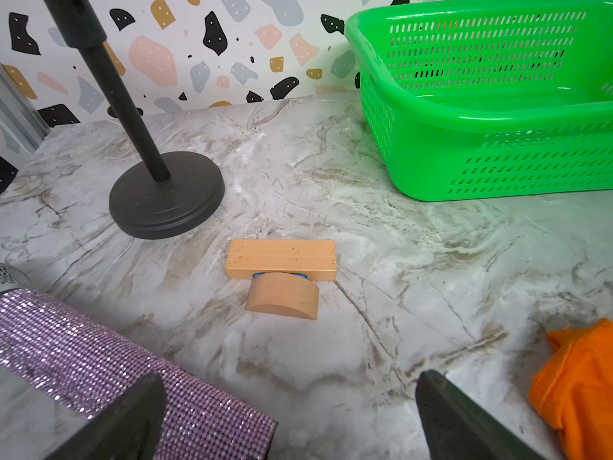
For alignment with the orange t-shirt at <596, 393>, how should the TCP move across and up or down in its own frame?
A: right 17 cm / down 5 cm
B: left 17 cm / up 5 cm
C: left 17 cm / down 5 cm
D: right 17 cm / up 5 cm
A
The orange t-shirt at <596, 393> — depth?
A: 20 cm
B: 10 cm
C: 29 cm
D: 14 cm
D
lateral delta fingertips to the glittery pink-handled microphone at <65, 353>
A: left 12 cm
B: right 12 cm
A
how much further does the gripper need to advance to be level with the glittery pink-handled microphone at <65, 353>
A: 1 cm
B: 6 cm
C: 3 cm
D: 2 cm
C
